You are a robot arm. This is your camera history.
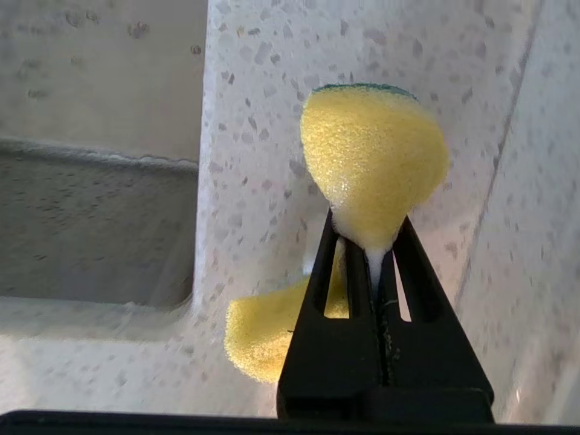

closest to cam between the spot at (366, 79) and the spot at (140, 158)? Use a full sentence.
Between the spot at (366, 79) and the spot at (140, 158), the one closer to the camera is the spot at (366, 79).
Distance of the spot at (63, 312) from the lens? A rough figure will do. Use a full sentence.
The spot at (63, 312) sits 15 centimeters from the camera.
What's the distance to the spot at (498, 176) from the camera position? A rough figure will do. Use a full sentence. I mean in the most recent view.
The distance between the lens and the spot at (498, 176) is 13 centimeters.
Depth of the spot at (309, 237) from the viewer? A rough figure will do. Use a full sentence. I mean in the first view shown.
Seen from the camera, the spot at (309, 237) lies at a depth of 14 centimeters.
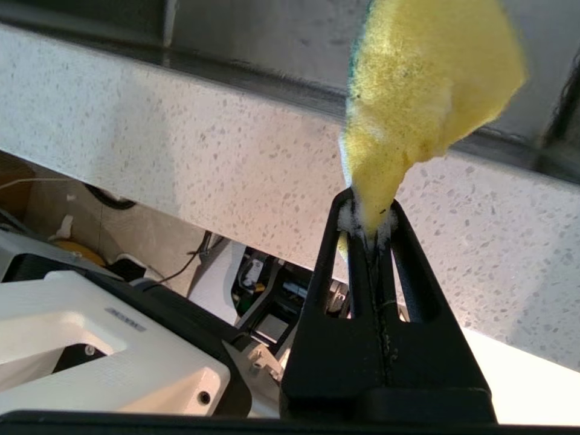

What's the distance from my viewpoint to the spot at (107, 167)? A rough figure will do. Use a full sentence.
The spot at (107, 167) has a depth from the camera of 32 centimeters.
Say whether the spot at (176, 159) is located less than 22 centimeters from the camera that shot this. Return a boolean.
False
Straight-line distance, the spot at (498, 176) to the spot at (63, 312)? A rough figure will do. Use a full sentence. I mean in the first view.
The spot at (498, 176) and the spot at (63, 312) sit about 16 centimeters from each other.
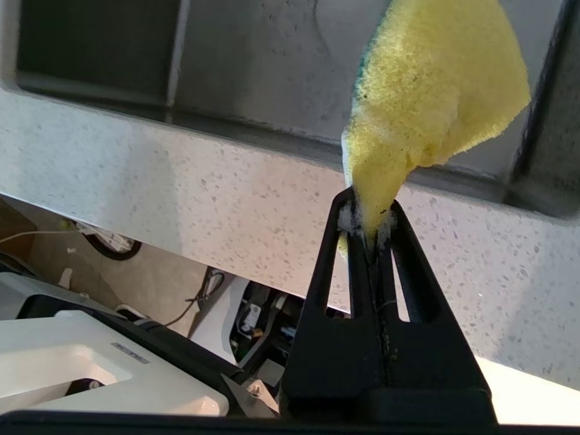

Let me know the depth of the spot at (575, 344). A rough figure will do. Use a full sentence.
From the viewpoint of this photo, the spot at (575, 344) is 23 centimeters away.
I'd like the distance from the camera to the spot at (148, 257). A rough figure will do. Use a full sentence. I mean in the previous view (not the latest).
The spot at (148, 257) lies at roughly 153 centimeters from the camera.
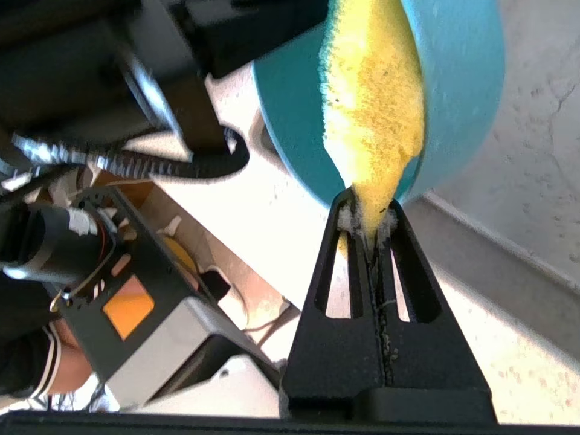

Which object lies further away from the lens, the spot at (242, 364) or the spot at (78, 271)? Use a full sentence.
For the spot at (242, 364) versus the spot at (78, 271), the deeper object is the spot at (78, 271).
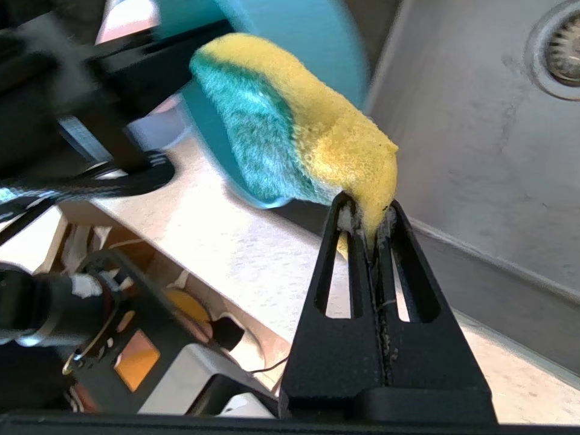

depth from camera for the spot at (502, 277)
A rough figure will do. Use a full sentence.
The spot at (502, 277) is at a depth of 42 centimeters.
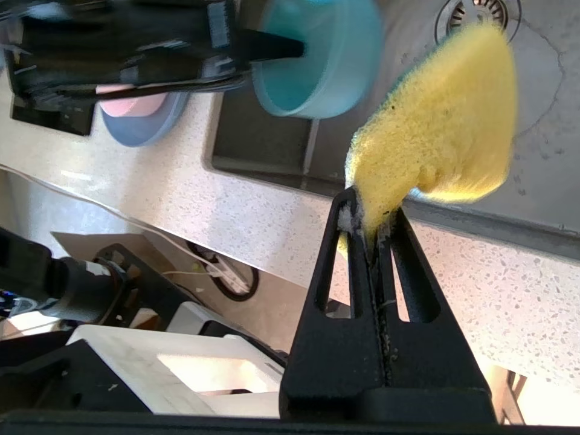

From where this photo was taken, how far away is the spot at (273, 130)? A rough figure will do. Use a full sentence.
The camera's distance to the spot at (273, 130) comes out to 64 centimeters.
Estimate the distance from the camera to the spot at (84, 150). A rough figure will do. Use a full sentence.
The spot at (84, 150) is at a depth of 72 centimeters.
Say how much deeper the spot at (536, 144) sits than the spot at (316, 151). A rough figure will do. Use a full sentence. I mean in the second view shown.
The depth gap between the spot at (316, 151) and the farther spot at (536, 144) is 12 centimeters.
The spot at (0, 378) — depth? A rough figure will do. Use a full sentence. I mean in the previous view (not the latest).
The scene depth at the spot at (0, 378) is 100 centimeters.
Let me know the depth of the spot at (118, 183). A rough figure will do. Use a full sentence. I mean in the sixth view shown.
Judging by eye, the spot at (118, 183) is 66 centimeters from the camera.
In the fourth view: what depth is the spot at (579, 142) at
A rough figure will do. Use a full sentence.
Judging by eye, the spot at (579, 142) is 38 centimeters from the camera.
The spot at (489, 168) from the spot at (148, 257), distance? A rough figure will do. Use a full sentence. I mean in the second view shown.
The straight-line distance between the spot at (489, 168) and the spot at (148, 257) is 148 centimeters.
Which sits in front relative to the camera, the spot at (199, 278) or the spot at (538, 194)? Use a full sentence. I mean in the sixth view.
Of the spot at (199, 278) and the spot at (538, 194), the lower depth value goes to the spot at (538, 194).
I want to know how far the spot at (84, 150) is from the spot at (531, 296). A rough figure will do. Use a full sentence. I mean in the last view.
In the real scene, the spot at (84, 150) and the spot at (531, 296) are separated by 72 centimeters, point to point.
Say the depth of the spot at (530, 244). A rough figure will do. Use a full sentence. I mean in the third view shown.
The z-distance from the camera to the spot at (530, 244) is 23 centimeters.
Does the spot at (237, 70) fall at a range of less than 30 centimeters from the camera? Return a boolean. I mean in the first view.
True
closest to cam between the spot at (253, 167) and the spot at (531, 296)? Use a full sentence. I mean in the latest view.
Of the two, the spot at (253, 167) and the spot at (531, 296), the one nearest the camera is the spot at (531, 296).
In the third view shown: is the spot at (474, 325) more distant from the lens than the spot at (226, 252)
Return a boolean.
False
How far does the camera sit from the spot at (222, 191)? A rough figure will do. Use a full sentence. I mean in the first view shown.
Along the camera's viewing axis, the spot at (222, 191) is 13 centimeters out.
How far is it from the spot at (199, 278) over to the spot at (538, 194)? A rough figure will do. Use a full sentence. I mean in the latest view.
Between the spot at (199, 278) and the spot at (538, 194), the distance is 159 centimeters.
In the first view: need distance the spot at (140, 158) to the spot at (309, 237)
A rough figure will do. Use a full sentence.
The spot at (309, 237) lies at a distance from the spot at (140, 158) of about 24 centimeters.
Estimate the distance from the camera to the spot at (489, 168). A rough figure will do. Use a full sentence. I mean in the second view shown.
The z-distance from the camera to the spot at (489, 168) is 21 centimeters.
